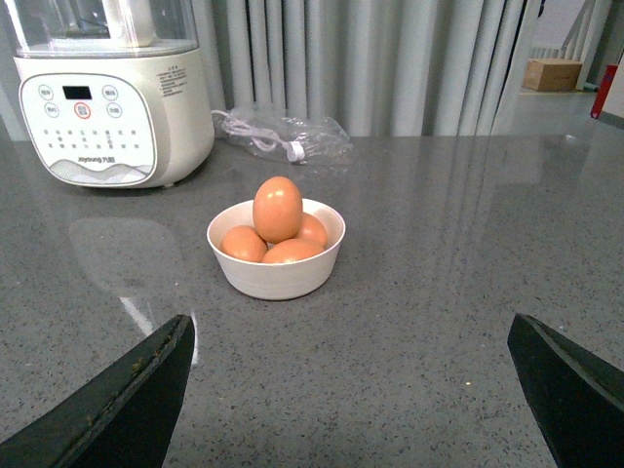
What distance along the pointing axis separates the jaws from the egg located at 278,202?
Answer:
0.215 metres
remaining end effector advance to the bowl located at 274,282?
Answer:
0.168 metres
What's the horizontal offset of the egg located at 278,202 from the tool tip in this view?
Answer:
Left 0.037 metres
Is the bowl left or right of the gripper, and by how much?
Answer:
Left 0.038 metres
